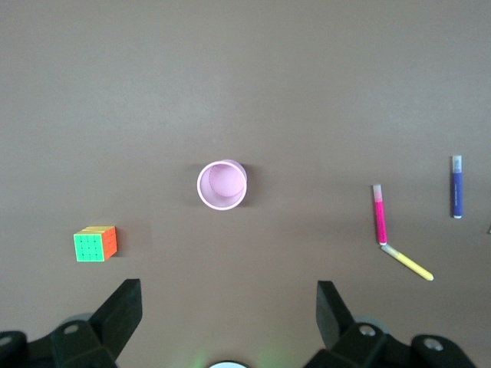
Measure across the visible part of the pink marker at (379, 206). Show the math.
Actual size ≈ 13.1 cm
Edge pixels: (377, 184), (383, 245)
Size in the image = sqrt((383 - 377)^2 + (245 - 184)^2) = 61 px
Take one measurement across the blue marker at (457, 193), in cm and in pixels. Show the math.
Actual size ≈ 12.9 cm
Edge pixels: (457, 156), (457, 218)
Size in the image = 218 - 156 = 62 px
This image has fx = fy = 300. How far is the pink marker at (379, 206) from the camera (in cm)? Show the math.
Depth = focal length * actual size / size in the image = 300 * 13.1 / 61 = 64.4 cm
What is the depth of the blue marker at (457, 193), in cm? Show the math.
Depth = focal length * actual size / size in the image = 300 * 12.9 / 62 = 62.4 cm
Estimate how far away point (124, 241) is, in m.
0.670
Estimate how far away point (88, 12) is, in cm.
59.7
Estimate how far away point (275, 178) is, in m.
0.631
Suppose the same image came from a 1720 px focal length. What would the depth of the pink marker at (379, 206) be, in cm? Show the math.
Depth = focal length * actual size / size in the image = 1720 * 13.1 / 61 = 369.4 cm
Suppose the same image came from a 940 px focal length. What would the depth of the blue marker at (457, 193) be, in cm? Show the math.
Depth = focal length * actual size / size in the image = 940 * 12.9 / 62 = 195.6 cm
